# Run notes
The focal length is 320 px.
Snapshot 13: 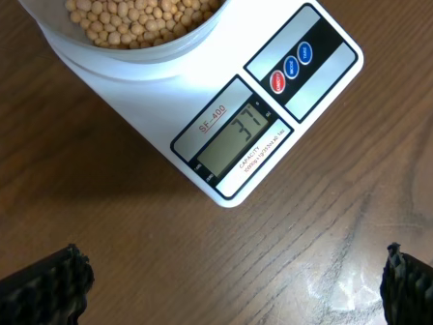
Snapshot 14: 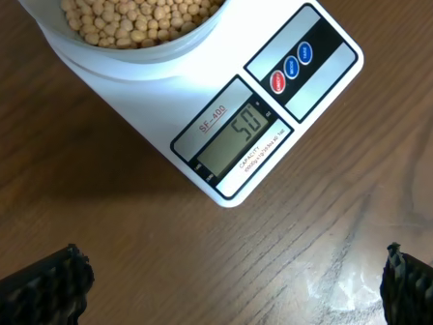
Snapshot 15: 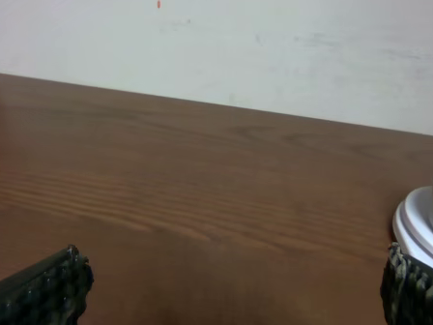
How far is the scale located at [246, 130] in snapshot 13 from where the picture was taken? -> Approx. 21.3 centimetres
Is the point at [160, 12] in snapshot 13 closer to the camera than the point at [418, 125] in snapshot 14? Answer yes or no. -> Yes
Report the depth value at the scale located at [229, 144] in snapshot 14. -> Approx. 21.2 centimetres
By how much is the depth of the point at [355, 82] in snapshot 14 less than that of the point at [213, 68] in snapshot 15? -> 34.9 centimetres
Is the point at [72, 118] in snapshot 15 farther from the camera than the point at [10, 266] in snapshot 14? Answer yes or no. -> Yes
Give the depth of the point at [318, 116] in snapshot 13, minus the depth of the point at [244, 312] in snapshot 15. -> -3.9 centimetres
